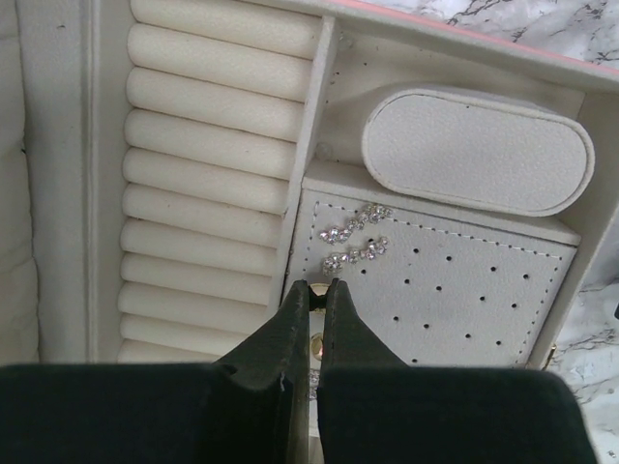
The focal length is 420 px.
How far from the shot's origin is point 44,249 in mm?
148

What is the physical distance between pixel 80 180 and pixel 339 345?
0.104 m

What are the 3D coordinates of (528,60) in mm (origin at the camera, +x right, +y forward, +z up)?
(61, 113, 48)

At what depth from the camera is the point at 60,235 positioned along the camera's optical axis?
0.483 ft

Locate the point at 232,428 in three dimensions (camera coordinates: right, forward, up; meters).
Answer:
(-0.007, 0.040, -0.019)

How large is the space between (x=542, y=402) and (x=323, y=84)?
11.9cm

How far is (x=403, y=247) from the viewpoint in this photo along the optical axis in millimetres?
145

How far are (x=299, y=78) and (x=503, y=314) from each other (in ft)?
0.360

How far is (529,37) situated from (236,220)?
0.512 ft

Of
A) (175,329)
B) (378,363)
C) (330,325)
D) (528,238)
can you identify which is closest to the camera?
(378,363)

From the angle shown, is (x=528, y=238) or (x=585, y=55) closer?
(x=528, y=238)

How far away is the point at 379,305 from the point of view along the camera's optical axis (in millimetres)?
154

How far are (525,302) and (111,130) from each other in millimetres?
154

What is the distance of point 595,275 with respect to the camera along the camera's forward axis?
0.730ft

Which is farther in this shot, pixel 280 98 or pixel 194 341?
pixel 194 341

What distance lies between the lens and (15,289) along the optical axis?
13.9cm

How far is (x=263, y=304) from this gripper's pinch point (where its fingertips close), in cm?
3.0

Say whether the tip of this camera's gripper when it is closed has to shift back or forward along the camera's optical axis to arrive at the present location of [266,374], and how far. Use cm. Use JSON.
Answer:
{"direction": "back", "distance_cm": 7.8}

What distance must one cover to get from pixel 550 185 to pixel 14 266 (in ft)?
0.552

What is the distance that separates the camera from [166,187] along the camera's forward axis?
0.504ft

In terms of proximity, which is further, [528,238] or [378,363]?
[528,238]

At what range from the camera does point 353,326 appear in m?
0.099

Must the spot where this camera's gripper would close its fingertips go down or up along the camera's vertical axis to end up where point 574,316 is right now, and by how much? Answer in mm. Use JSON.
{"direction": "down", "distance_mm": 29}

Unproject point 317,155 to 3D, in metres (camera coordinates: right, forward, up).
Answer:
(0.004, 0.168, 0.031)

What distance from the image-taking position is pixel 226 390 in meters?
0.038

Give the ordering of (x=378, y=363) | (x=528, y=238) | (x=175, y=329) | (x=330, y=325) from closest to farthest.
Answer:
(x=378, y=363) → (x=330, y=325) → (x=528, y=238) → (x=175, y=329)

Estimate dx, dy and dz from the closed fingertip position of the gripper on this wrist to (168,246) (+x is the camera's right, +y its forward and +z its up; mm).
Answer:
(-57, 13, 15)
